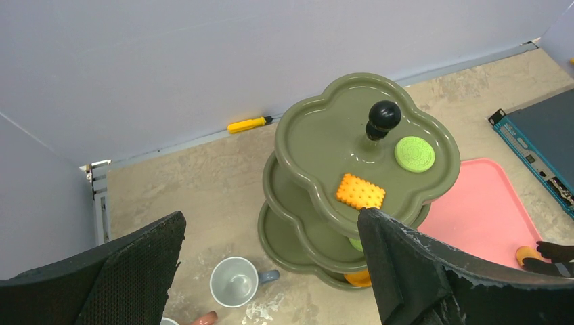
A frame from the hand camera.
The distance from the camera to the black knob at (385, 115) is 265mm.
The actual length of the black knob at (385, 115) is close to 40mm.
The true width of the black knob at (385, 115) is 26mm.
